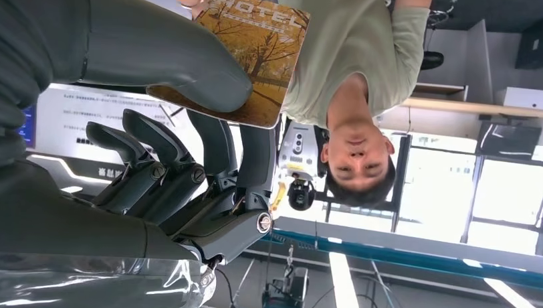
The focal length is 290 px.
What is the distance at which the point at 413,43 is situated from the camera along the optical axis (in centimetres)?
73.5

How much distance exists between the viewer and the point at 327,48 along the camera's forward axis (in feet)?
2.42

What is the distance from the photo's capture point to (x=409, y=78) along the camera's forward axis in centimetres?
75.5

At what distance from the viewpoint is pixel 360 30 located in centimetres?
73.2

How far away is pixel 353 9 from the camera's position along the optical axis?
73.3cm

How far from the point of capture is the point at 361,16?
2.412 feet
